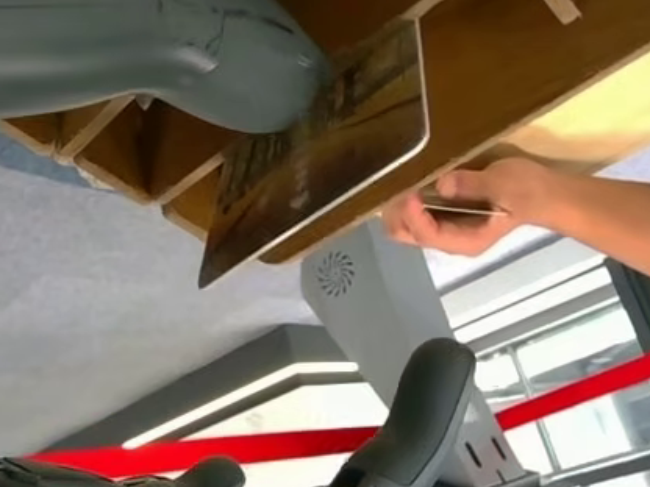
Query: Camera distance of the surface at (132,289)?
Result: 2.51 m, roughly.
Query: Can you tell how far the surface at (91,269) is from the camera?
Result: Its depth is about 2.26 m.
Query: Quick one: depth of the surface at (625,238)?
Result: Around 0.54 m.
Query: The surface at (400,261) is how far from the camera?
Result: I'd estimate 1.40 m.
